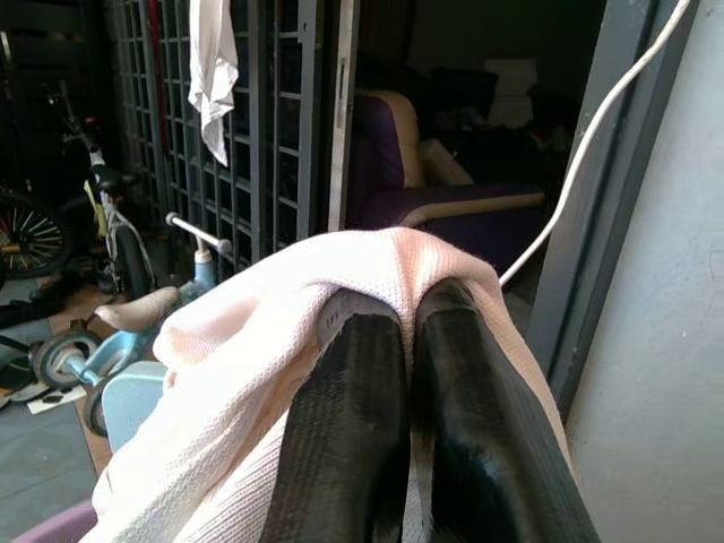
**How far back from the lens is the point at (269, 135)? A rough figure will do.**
around 1204 mm

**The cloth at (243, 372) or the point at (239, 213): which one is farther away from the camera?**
the point at (239, 213)

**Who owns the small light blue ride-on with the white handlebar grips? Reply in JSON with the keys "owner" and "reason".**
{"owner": null, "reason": "The photo can't show who owns it."}

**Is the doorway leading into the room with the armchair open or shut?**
The doorway is open, so the armchair inside can be seen.

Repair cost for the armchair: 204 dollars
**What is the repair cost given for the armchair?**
204 dollars

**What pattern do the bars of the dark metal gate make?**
The bars form a grid of rectangular openings.

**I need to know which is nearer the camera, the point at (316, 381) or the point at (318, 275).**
the point at (316, 381)

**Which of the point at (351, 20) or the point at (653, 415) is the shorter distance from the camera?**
the point at (653, 415)

